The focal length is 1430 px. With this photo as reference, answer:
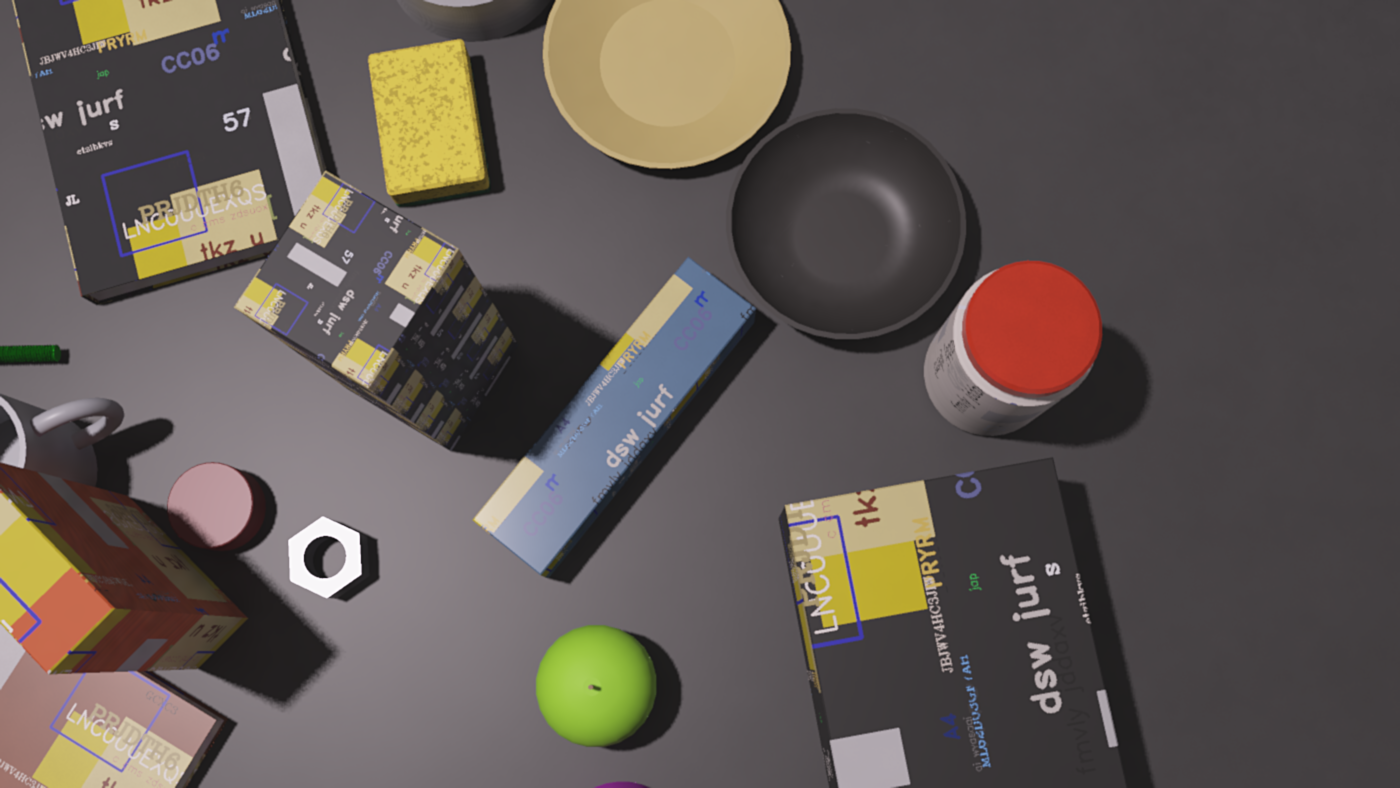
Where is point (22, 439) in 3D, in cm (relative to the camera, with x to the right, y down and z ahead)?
(-34.7, 2.3, 73.0)

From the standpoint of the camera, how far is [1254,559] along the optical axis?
801 millimetres

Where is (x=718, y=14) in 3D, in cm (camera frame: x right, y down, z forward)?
(1.1, -22.8, 85.6)

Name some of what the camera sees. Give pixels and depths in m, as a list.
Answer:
- jar (1013, 348): 0.695 m
- plate (666, 74): 0.850 m

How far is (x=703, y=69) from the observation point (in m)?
0.851

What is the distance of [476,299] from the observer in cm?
69.6

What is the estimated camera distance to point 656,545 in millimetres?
805

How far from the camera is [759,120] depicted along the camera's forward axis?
2.711ft

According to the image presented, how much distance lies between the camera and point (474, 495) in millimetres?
811

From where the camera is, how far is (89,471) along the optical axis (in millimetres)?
804

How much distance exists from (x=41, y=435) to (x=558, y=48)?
357 mm

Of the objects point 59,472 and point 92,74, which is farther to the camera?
point 92,74

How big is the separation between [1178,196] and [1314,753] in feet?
1.060

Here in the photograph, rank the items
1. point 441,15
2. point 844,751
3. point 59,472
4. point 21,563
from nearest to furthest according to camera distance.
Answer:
point 21,563 → point 844,751 → point 59,472 → point 441,15

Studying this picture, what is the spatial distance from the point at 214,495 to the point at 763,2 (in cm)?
42.3

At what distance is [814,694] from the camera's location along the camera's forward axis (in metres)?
0.765

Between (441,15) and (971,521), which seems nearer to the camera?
(971,521)

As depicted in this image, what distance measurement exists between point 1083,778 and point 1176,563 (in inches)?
6.10
